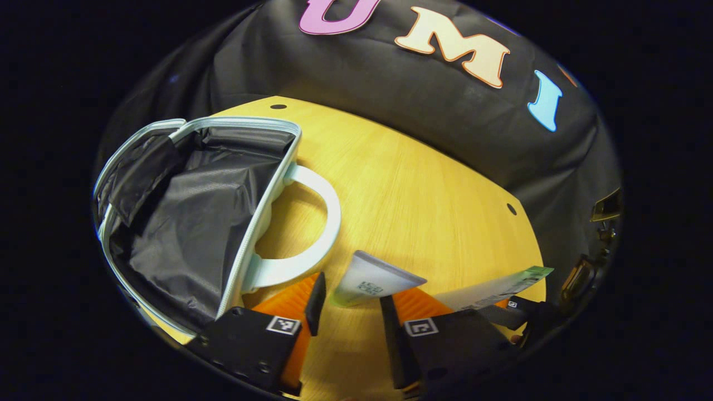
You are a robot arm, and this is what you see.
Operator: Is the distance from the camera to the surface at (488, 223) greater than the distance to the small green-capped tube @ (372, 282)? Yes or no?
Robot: yes
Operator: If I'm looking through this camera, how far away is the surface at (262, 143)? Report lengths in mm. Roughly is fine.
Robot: Looks like 241 mm.
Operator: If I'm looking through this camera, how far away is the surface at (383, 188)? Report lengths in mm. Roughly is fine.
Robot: I'd say 302 mm.
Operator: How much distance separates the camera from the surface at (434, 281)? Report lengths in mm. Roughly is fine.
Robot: Looks like 196 mm.
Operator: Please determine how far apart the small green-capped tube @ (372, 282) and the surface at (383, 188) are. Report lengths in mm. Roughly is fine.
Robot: I'd say 231 mm.
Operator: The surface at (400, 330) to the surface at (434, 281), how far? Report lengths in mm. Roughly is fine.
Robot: Around 160 mm, point to point.
